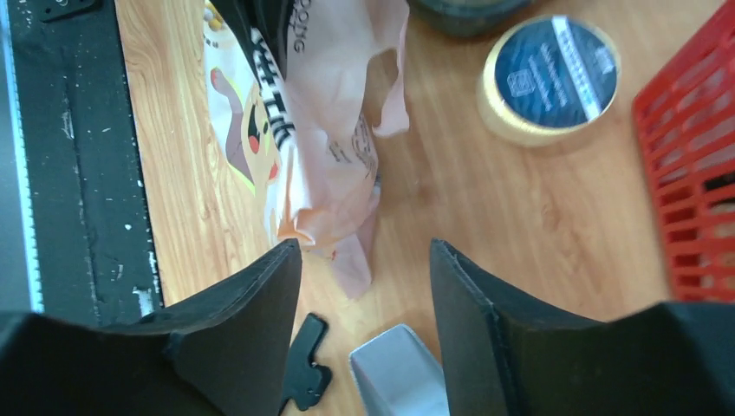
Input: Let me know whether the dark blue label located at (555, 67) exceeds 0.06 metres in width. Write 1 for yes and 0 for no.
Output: 1
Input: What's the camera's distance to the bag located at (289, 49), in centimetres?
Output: It's roughly 21.7 centimetres from the lens.
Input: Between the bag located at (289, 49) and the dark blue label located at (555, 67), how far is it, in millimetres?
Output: Roughly 215 millimetres in a straight line.
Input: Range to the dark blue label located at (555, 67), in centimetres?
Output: About 29.9 centimetres.
